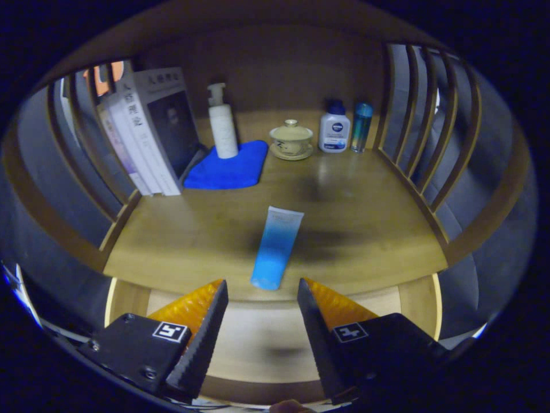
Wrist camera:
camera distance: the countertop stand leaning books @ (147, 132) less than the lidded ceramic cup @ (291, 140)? Yes.
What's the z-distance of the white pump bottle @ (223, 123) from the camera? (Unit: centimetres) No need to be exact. 31cm.
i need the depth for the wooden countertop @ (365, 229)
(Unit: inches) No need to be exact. 9in.
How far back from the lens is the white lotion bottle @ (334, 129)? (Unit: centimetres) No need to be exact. 32cm.
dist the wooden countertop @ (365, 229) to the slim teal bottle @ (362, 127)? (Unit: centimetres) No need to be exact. 27cm.
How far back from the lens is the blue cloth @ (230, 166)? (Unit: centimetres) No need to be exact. 32cm.
